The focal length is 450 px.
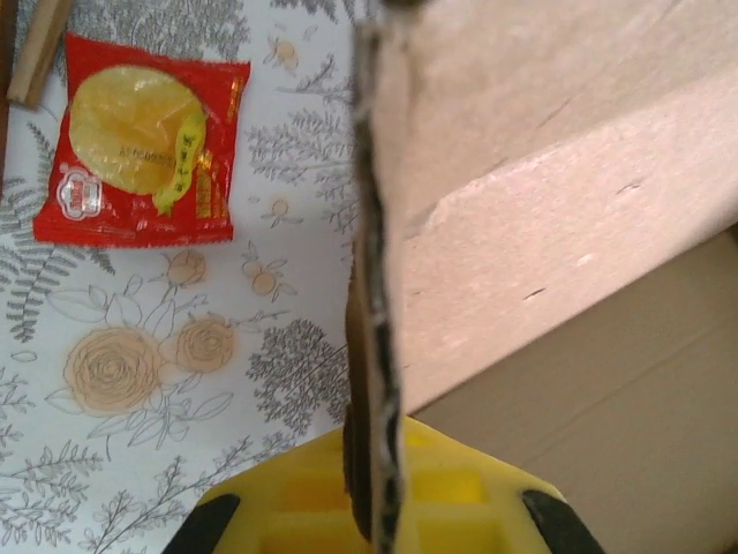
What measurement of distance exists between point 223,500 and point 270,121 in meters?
0.226

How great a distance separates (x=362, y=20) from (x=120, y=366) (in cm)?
24.4

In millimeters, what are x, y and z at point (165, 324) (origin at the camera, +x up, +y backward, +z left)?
(-23, -219, 102)

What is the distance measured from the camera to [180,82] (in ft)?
0.718

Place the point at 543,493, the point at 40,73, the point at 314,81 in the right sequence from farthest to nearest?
the point at 314,81 → the point at 40,73 → the point at 543,493

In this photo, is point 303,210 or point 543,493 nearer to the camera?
point 543,493

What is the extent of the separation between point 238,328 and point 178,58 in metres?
0.146

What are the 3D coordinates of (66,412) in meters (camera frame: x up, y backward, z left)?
(-0.061, -0.200, 0.138)

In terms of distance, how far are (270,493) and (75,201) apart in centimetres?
18.9

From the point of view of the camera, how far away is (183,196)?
22.1cm

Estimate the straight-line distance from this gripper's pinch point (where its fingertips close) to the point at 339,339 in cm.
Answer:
15.8

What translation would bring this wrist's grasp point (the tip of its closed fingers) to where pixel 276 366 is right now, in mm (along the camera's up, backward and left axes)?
(-12, -143, 53)

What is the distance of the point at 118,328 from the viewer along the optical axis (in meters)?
0.211

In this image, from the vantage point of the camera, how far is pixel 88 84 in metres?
0.202

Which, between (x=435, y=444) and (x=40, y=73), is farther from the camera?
(x=40, y=73)

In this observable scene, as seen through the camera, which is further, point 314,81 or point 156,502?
point 314,81

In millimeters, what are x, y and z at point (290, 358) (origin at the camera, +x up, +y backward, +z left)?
(-43, -240, 44)

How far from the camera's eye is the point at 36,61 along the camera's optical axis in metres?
0.201

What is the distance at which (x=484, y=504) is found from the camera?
0.061 m

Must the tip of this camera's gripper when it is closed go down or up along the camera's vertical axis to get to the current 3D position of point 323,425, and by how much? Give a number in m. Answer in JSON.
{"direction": "down", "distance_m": 0.045}

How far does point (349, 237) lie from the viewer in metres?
0.262

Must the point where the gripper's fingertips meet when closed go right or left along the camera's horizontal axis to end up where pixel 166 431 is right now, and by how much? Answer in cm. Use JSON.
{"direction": "left", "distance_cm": 10.1}

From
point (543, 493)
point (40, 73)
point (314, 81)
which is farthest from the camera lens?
point (314, 81)

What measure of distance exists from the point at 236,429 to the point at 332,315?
3.01 inches

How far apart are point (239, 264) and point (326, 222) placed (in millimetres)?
55

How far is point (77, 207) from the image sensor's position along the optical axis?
19.8 cm

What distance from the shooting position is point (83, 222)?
0.656ft
